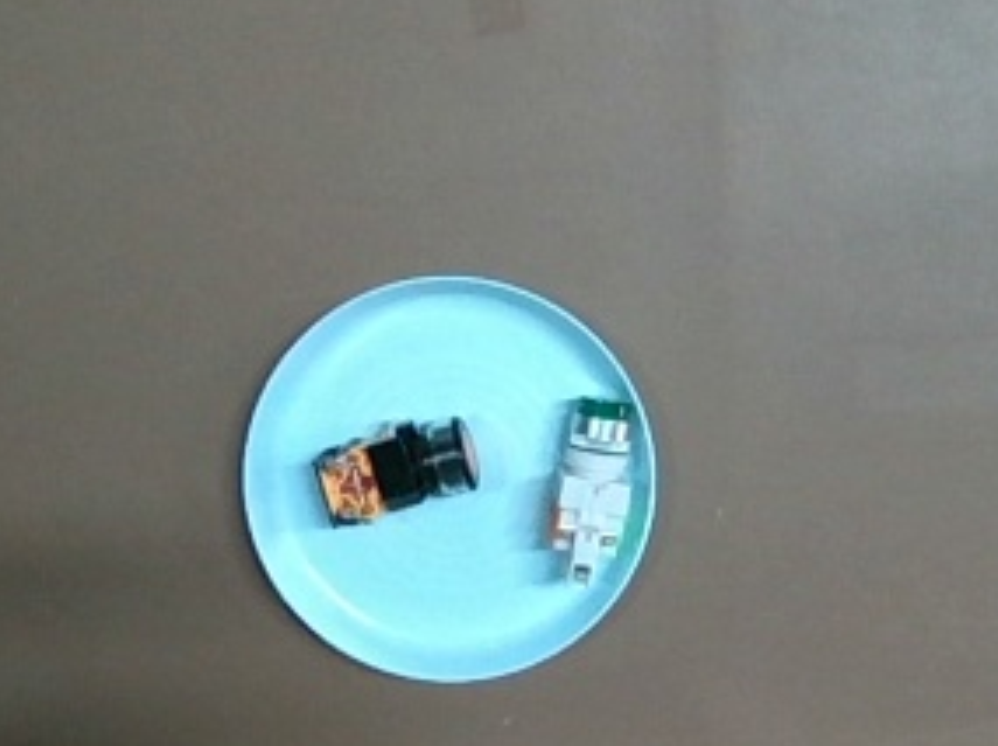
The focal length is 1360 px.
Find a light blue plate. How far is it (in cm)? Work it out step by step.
Location: (442, 593)
Opposite edges: (306, 334), (593, 621)
Apparent size = √((593 − 306)² + (621 − 334)²) = 406 px
Physical size ≈ 18.4 cm
Distance from the camera = focal length × physical size ÷ apparent size = 1360 × 18.4 ÷ 406 = 61.6 cm
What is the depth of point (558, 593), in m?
0.627
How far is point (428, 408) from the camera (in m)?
0.619
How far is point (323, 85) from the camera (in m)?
0.601
